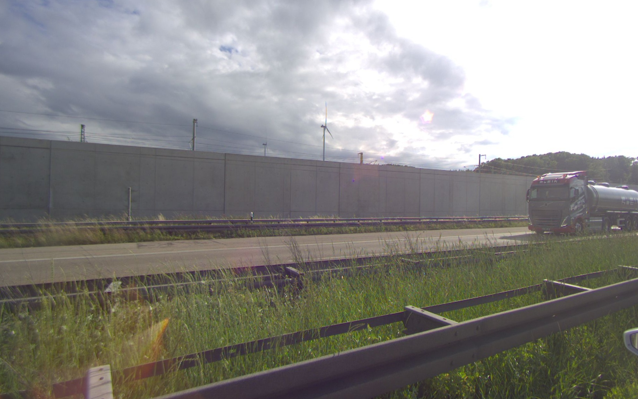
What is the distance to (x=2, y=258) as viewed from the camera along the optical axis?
9.31 m

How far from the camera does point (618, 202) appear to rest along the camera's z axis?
2423 cm

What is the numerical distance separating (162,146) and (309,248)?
1534 cm

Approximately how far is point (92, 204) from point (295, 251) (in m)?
16.1

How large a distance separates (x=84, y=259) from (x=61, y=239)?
672 cm

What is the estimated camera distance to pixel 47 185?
19054mm

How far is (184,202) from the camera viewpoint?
22725mm

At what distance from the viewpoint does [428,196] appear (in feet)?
114

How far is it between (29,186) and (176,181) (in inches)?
300

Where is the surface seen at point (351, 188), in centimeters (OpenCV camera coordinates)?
(295, -93, 2971)

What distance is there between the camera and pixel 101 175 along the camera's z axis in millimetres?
20306

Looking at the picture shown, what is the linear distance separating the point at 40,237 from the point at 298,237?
1100cm

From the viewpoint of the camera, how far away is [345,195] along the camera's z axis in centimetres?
2947

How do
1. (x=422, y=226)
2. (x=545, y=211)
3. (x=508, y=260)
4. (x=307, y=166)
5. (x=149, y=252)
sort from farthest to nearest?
(x=307, y=166) > (x=422, y=226) > (x=545, y=211) > (x=149, y=252) > (x=508, y=260)

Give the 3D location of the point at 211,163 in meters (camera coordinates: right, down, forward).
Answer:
(-7.70, -2.46, 23.62)

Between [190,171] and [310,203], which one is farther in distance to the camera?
[310,203]

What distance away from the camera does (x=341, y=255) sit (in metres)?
10.1

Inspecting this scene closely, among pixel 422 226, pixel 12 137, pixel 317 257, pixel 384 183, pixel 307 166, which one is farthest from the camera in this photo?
pixel 384 183

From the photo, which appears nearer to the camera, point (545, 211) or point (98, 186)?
point (98, 186)

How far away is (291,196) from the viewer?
1055 inches

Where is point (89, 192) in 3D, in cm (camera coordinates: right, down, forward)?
(-1393, -41, 2003)

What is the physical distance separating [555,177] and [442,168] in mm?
14560

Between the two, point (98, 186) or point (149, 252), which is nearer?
point (149, 252)
